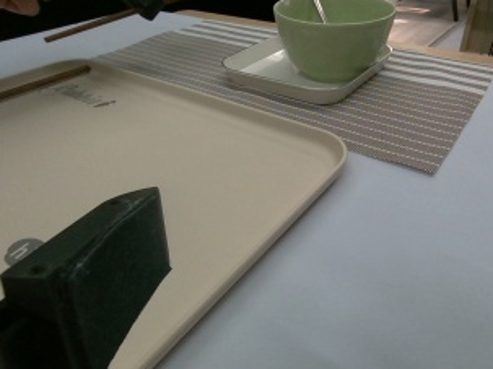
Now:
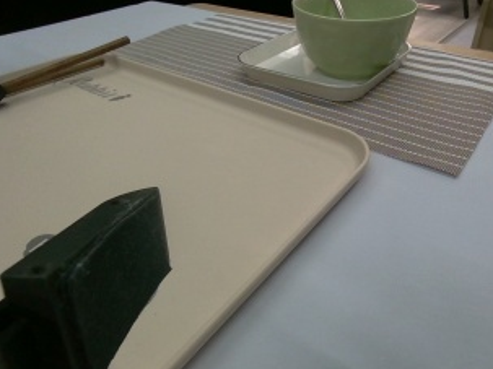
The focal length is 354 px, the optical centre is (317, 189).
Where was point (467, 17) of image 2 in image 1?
[457, 20]
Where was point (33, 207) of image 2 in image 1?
[15, 212]
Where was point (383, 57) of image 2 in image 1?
[363, 60]
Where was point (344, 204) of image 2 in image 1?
[322, 203]
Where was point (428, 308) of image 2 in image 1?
[400, 301]
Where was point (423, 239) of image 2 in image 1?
[398, 235]
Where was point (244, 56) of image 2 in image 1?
[228, 61]
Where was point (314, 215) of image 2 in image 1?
[291, 214]
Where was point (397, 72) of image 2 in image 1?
[379, 74]
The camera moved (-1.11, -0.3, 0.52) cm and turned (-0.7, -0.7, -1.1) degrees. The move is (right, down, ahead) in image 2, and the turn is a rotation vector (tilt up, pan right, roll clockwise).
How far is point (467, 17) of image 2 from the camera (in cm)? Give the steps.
In image 1: (457, 20)
Lens distortion: small
With the camera's turn undone = (457, 20) rotated by (0.7, 0.7, 1.1) degrees = (466, 17)
Disparity in x = 466 − 467 = -1 px, too small to triangulate
Depth ≈ 277.0 cm
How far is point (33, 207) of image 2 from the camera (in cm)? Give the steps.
In image 1: (15, 212)
Lens distortion: small
With the camera's turn undone = (15, 212) rotated by (0.7, 0.7, 1.1) degrees = (22, 202)
Disparity in x = 22 − 33 = -11 px
Pixels from centre = 22 − 317 = -295 px
Depth = (focal length × move right − pixels from centre × move ahead) ÷ disparity = (354 × (-1.11) − (-295) × 0.52) ÷ (-11) = (-392.94 − (-153.4)) ÷ (-11) = -239.54 ÷ (-11) = 21.8 cm
